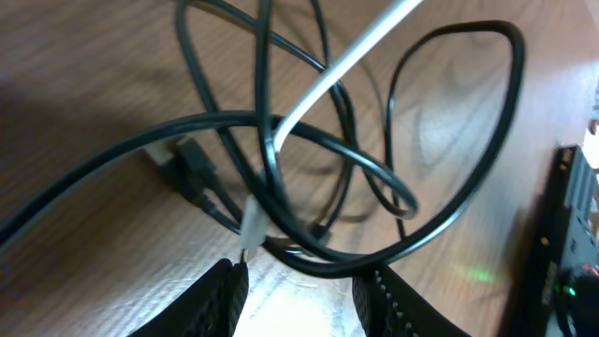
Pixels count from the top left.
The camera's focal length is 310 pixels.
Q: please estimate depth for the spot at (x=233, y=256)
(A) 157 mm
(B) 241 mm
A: (A) 157 mm
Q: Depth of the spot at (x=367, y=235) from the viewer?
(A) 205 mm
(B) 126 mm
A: (A) 205 mm
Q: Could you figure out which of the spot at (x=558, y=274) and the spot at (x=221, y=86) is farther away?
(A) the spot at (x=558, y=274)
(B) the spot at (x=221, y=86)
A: (A) the spot at (x=558, y=274)
